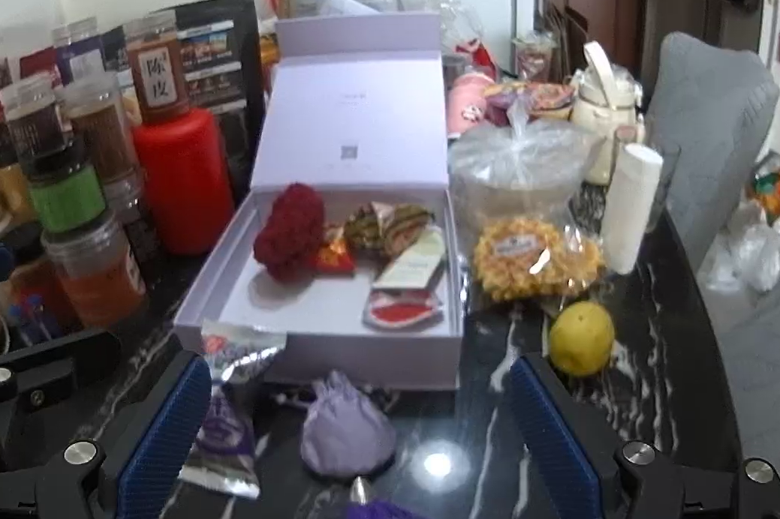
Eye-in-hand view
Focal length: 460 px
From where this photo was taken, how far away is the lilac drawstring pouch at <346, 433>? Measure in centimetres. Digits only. 27.8
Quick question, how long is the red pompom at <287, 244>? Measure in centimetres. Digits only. 9.2
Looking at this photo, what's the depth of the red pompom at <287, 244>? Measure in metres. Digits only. 0.414
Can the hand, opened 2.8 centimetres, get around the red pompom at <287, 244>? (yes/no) No
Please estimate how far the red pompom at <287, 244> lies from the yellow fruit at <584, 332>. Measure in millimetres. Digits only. 261
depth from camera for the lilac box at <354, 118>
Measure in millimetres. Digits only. 540
